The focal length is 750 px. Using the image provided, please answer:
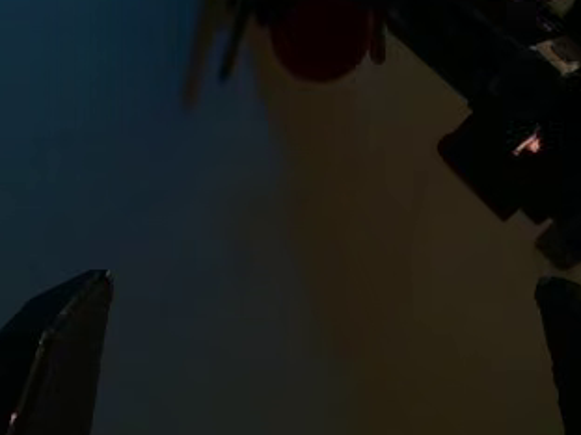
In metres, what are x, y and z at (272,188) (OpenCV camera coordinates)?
(-0.007, -0.011, 0.290)

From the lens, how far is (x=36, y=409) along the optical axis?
0.076m

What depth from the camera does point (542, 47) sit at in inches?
7.08

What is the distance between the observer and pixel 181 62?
0.834ft

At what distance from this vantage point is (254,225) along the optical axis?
28.9cm

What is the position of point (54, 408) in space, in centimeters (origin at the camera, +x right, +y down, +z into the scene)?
(-2.7, 2.1, 8.3)

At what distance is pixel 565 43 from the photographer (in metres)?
0.181

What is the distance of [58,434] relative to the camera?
3.33 inches

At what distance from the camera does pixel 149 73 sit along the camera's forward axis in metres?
0.249

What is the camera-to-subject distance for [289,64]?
267mm

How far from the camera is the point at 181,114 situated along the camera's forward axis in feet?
0.849

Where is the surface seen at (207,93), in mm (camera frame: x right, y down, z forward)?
(-29, -44, 263)
